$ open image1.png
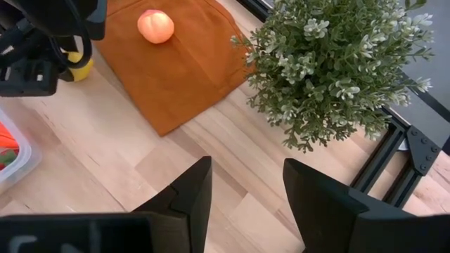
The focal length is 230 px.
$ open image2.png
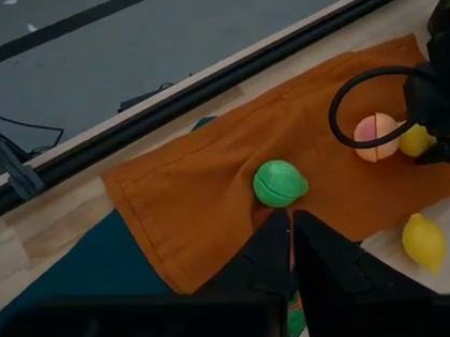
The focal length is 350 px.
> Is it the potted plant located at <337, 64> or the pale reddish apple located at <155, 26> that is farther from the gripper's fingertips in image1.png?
pale reddish apple
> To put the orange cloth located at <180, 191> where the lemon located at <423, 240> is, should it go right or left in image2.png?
right
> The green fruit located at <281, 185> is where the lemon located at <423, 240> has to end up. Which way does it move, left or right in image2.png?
left
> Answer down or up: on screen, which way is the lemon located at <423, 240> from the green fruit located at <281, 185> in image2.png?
down
